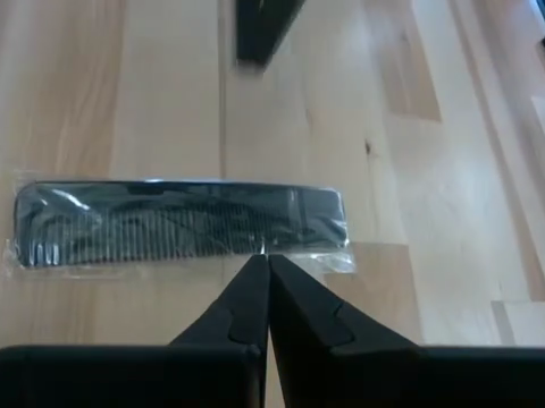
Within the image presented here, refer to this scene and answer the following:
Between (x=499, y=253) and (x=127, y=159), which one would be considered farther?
(x=499, y=253)

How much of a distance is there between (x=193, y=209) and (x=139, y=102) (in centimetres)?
5.1

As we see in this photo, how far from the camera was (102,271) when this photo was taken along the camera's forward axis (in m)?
0.122

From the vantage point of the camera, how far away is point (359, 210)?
0.176 m

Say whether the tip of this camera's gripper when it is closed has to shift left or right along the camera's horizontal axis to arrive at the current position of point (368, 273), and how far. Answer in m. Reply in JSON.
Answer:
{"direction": "right", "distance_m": 0.042}

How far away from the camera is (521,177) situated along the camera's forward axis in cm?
23.4

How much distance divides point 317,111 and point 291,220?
2.44 inches

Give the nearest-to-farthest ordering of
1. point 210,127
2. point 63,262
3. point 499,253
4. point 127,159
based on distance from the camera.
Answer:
1. point 63,262
2. point 127,159
3. point 210,127
4. point 499,253

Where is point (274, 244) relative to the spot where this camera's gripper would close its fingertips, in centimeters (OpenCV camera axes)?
(0.1, -0.4, 4.2)

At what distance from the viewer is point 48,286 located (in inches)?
4.47

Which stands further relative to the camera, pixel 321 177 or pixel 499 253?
pixel 499 253

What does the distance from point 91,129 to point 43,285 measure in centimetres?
6.1

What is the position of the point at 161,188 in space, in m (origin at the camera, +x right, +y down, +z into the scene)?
(-0.043, -0.006, 0.140)

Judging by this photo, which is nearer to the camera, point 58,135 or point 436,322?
point 58,135

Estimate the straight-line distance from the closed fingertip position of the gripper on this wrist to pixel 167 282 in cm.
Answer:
4.4

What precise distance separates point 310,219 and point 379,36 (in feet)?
0.443

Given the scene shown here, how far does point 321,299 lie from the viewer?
0.077 meters

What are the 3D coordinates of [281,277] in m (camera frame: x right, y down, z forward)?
(0.002, 0.018, 0.089)

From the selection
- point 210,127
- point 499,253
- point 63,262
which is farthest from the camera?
point 499,253

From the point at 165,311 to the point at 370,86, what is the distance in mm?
161

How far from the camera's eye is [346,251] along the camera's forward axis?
166 mm

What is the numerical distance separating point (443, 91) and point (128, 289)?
0.214 metres

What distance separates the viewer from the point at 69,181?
127 mm

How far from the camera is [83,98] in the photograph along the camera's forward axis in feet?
0.459

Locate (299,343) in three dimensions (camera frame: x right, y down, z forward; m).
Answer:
(0.005, 0.028, 0.074)

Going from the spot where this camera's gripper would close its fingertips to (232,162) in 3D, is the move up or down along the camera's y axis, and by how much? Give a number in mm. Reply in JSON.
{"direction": "up", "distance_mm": 38}

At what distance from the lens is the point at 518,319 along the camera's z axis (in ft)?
0.632
